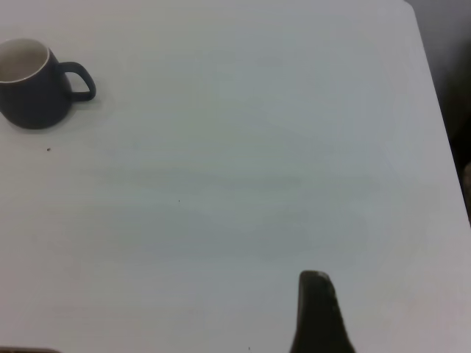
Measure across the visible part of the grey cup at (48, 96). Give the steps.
Physical size ≈ 10.5 cm
Endpoints: (48, 47), (48, 127)
Apparent size = 127 - 47 = 80 px
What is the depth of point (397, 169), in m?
0.559
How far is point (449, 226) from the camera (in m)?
0.518
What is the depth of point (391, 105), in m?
0.614
